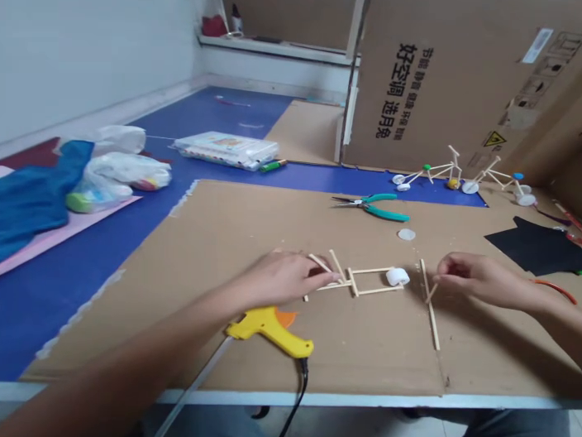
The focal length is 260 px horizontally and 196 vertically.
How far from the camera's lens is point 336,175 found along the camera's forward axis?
70.4 centimetres

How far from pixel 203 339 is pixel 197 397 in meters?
0.087

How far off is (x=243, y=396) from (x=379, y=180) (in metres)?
0.614

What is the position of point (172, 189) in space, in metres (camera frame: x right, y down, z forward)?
(-0.245, -0.079, 0.646)

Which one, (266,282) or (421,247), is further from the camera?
(421,247)

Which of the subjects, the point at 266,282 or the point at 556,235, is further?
the point at 556,235

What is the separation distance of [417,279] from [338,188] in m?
0.360

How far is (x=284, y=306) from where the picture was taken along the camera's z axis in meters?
0.350

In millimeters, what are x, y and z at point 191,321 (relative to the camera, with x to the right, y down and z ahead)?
(-96, 136, 275)

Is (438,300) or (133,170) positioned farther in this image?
(133,170)

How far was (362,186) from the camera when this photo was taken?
0.646m

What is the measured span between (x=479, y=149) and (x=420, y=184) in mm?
186

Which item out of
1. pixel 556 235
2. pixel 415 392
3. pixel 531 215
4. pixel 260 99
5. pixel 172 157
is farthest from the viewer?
pixel 260 99

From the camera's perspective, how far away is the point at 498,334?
289 millimetres

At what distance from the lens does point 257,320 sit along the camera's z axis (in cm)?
32.8

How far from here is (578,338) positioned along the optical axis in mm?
194

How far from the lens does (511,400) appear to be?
22.7cm

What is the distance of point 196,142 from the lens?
2.400 ft

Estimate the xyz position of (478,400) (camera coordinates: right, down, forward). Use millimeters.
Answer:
(214, 280, 234)

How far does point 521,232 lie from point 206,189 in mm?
668

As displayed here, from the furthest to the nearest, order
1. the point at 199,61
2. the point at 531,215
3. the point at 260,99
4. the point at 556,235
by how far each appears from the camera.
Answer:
the point at 199,61, the point at 260,99, the point at 531,215, the point at 556,235

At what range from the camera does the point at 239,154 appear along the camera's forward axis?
70.7cm

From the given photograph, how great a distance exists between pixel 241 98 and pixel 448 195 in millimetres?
943
